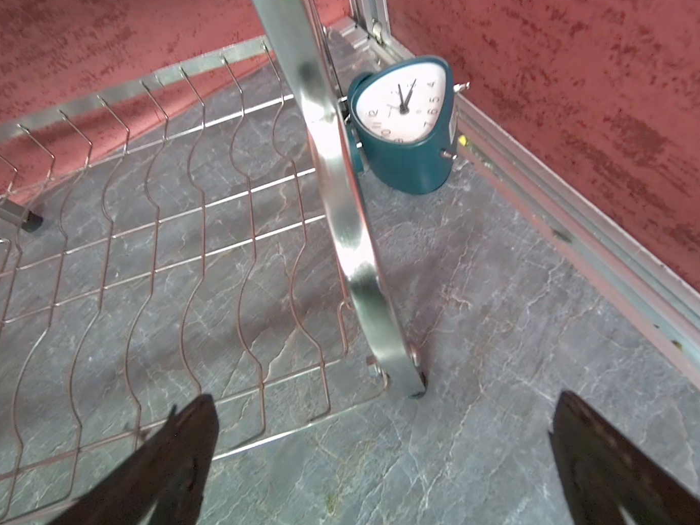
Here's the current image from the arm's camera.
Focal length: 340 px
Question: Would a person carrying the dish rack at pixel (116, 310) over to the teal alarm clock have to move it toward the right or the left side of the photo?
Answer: right

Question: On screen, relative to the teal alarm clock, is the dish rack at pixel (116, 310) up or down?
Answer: down

